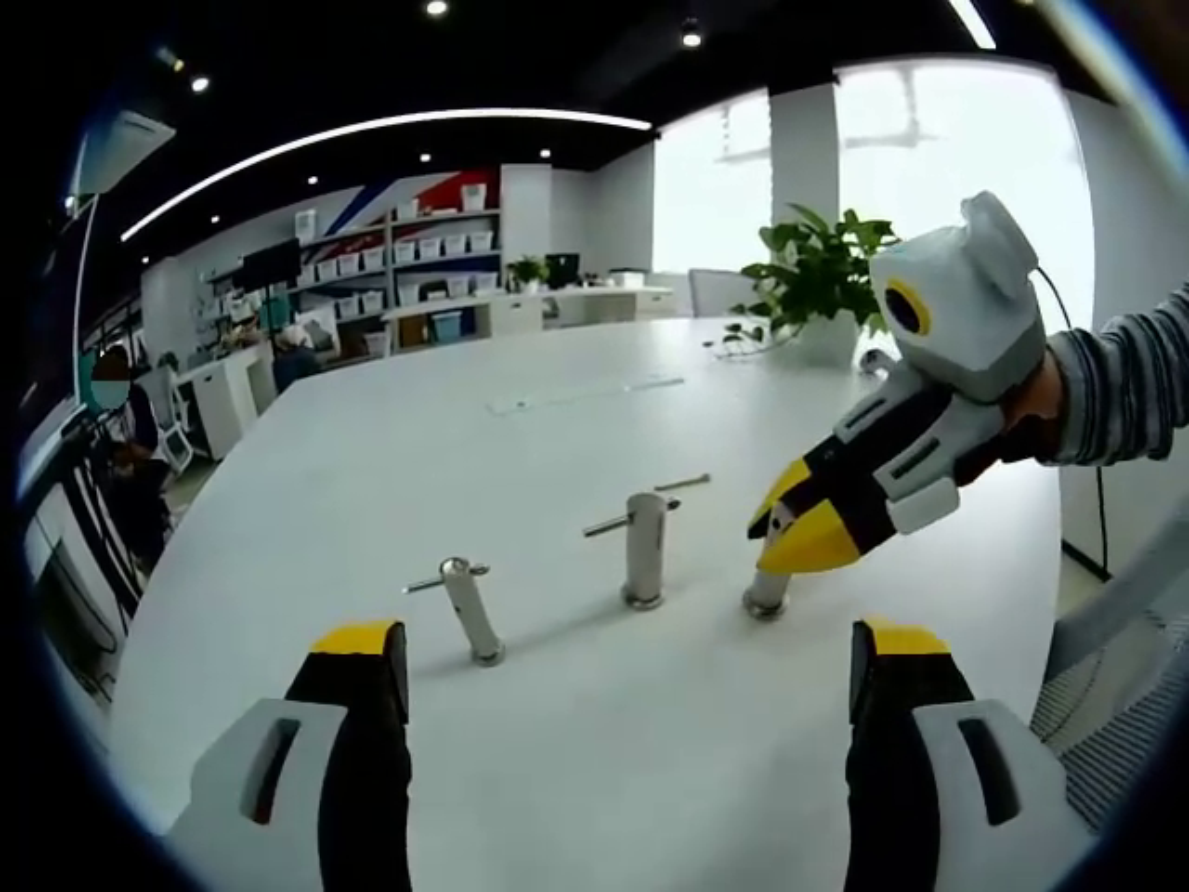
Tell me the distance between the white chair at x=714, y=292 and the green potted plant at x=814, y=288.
Around 993mm

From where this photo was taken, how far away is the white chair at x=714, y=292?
Around 1605mm

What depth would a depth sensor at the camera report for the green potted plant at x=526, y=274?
Around 2983mm

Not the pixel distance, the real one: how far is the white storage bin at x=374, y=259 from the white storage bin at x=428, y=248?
Around 714mm

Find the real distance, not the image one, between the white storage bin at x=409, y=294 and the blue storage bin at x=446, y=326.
Around 721mm

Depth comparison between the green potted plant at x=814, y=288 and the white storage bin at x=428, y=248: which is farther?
The white storage bin

